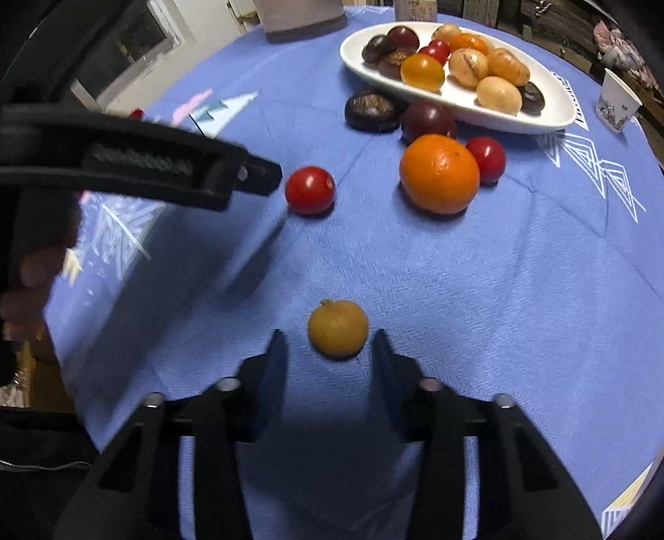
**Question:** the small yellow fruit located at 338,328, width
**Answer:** about 0.029 m

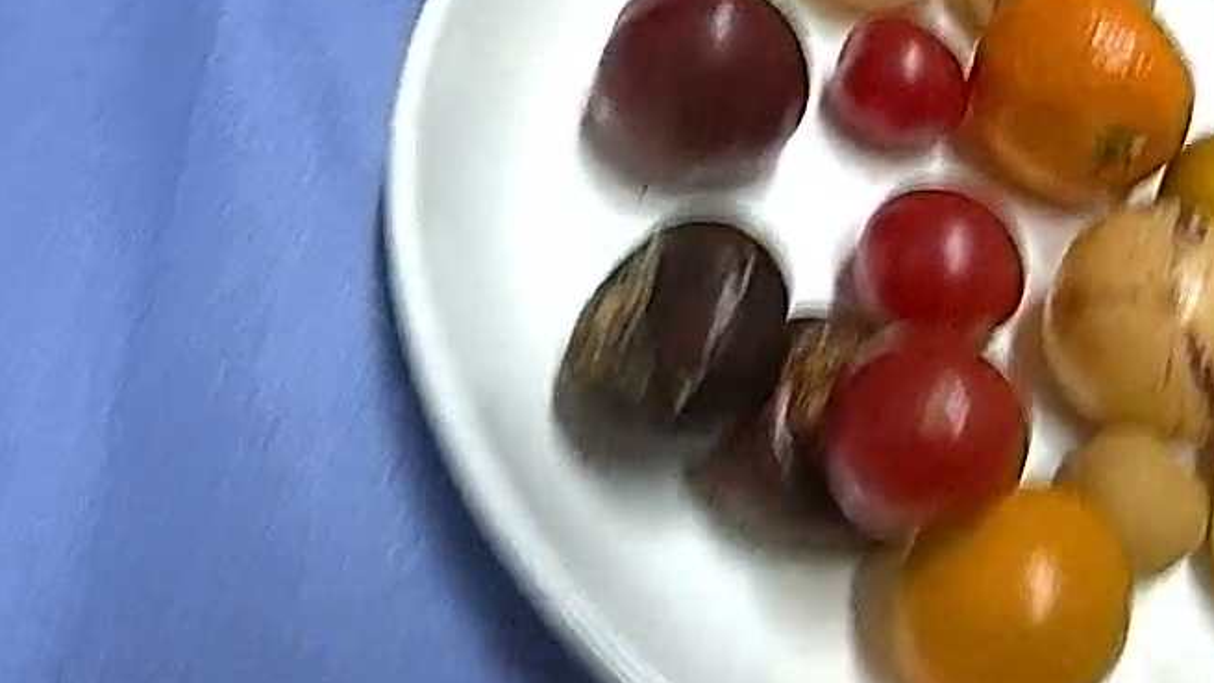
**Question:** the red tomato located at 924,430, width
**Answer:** about 0.030 m

